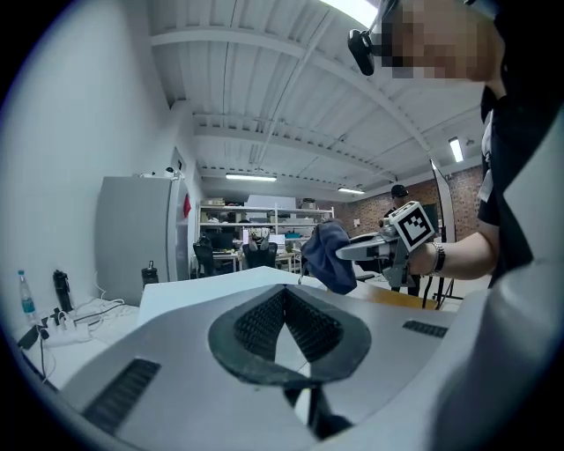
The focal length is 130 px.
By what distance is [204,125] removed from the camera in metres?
1.732

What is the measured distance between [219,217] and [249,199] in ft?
3.668

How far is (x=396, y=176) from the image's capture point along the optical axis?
11.463 feet

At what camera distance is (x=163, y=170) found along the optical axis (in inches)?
42.06

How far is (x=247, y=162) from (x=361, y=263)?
3.358 m

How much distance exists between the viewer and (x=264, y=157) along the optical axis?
2892mm

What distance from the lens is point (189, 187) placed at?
181.4 cm

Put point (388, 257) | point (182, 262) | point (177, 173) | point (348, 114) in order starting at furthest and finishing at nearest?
point (348, 114) → point (177, 173) → point (182, 262) → point (388, 257)

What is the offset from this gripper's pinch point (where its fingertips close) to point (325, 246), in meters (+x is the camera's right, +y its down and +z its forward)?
(0.083, 0.000, 0.163)

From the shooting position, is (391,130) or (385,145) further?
(385,145)

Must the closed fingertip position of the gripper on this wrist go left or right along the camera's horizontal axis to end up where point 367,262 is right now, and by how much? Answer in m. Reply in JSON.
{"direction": "right", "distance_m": 0.185}

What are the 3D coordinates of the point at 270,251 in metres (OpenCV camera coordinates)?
(-0.173, 0.454, 1.947)

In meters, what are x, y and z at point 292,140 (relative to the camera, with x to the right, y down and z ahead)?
(0.176, -1.500, 2.265)

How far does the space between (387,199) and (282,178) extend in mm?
3632

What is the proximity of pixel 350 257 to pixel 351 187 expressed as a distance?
15.810ft

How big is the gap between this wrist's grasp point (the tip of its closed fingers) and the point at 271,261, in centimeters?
194.9

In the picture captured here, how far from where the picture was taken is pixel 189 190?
187.0 centimetres

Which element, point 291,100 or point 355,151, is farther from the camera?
point 355,151

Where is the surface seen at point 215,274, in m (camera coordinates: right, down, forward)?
(-1.154, 0.922, 2.068)

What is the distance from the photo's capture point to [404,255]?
192mm

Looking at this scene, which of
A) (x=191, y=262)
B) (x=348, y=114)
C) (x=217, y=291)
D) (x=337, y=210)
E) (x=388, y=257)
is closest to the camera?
(x=388, y=257)

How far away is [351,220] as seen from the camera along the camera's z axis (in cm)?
510.5

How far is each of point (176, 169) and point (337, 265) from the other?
1.887 metres

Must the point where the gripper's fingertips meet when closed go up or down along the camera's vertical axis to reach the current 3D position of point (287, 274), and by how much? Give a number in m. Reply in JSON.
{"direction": "down", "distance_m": 0.140}

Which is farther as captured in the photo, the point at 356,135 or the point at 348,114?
the point at 356,135

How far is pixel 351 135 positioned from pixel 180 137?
2715 mm

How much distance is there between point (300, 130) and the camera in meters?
2.057
